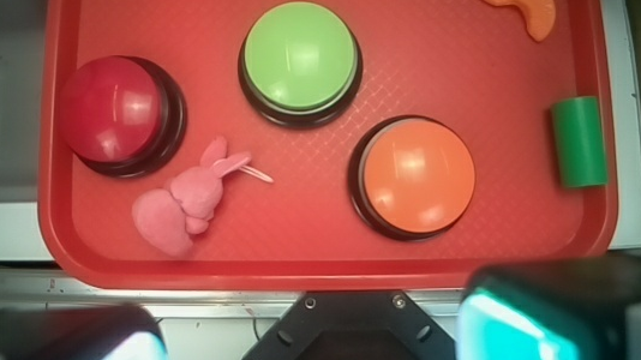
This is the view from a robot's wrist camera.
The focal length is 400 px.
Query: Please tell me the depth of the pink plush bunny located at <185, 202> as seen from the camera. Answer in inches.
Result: 10 inches
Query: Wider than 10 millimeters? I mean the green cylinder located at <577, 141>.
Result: Yes
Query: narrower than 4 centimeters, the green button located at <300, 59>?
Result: No
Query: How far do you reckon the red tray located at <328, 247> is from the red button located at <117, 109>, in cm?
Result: 16 centimeters
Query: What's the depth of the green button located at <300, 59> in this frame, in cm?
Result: 25 centimeters
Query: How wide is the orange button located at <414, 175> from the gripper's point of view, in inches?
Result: 3 inches
